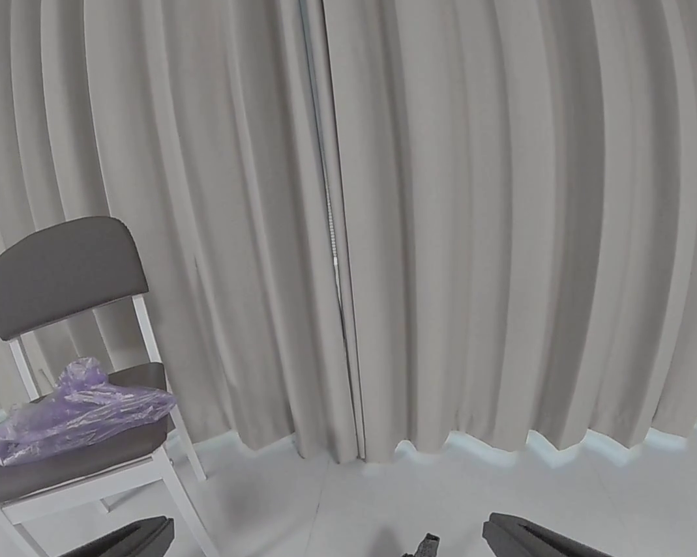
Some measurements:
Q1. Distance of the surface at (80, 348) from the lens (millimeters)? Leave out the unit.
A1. 990

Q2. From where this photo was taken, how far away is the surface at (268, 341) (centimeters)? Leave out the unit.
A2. 96

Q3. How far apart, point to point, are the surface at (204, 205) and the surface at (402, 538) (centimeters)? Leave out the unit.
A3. 95

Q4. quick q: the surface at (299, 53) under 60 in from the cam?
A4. yes

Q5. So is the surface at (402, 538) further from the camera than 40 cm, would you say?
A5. yes

